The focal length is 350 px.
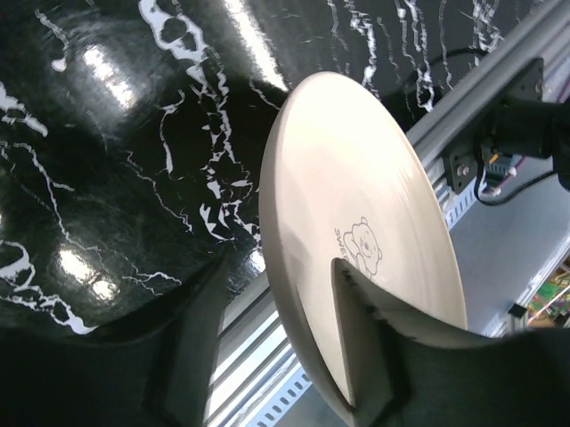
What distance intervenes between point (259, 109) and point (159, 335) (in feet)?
0.67

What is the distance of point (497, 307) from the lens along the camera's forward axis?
0.67m

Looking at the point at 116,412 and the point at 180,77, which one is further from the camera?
the point at 180,77

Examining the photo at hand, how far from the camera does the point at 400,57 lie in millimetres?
303

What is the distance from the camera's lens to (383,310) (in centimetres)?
8.4

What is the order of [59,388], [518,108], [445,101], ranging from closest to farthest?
[59,388] < [445,101] < [518,108]

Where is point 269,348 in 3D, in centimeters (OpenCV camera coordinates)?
(-1.6, 12.6, 33.1)

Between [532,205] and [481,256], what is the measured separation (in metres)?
0.15

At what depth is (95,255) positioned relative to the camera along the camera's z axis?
212 millimetres

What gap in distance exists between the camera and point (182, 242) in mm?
243

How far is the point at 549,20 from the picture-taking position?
16.99 inches

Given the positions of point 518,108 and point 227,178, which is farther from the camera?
point 518,108

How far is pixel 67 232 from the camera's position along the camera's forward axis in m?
0.20

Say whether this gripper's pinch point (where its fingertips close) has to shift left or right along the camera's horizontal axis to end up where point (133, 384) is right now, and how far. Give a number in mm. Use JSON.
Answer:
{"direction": "left", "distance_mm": 23}

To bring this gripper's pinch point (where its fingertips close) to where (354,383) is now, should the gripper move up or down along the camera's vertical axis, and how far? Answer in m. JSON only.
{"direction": "down", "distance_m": 0.028}

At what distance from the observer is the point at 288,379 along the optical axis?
36.2 cm

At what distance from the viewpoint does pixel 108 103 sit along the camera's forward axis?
0.19 meters

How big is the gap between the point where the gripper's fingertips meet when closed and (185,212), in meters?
0.11

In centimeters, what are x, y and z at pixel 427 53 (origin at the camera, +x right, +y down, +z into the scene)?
(13.1, -15.2, 32.1)

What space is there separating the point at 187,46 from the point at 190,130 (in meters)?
0.05

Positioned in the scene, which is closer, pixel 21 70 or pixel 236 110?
pixel 21 70

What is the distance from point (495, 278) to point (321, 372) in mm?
612

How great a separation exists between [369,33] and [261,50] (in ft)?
0.33

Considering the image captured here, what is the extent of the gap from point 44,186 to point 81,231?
33 mm

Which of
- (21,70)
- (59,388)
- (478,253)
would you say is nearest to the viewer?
(59,388)

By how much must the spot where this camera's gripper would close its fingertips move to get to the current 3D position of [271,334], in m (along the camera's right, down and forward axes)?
(-0.012, 0.092, 0.177)

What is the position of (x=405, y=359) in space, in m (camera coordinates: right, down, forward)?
(0.020, 0.024, 0.057)
